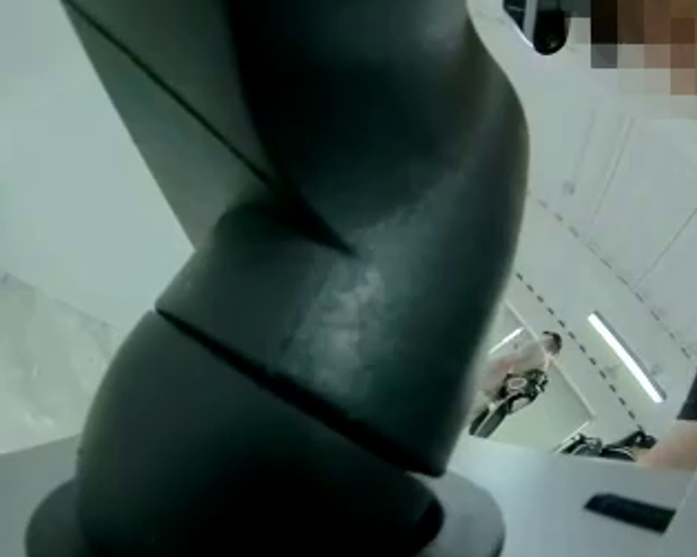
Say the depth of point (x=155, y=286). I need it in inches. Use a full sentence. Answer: The estimated depth of point (x=155, y=286) from the camera is 23 in.
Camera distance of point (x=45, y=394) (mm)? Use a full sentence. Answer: From where the picture was taken, point (x=45, y=394) is about 370 mm away.
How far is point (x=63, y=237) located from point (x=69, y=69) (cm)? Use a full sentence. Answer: The estimated distance from point (x=69, y=69) to point (x=63, y=237) is 27 cm.
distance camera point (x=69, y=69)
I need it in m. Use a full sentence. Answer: Measured from the camera, point (x=69, y=69) is 0.25 m away.
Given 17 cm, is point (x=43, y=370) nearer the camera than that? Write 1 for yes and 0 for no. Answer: 0
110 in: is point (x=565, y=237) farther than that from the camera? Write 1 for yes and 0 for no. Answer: 1
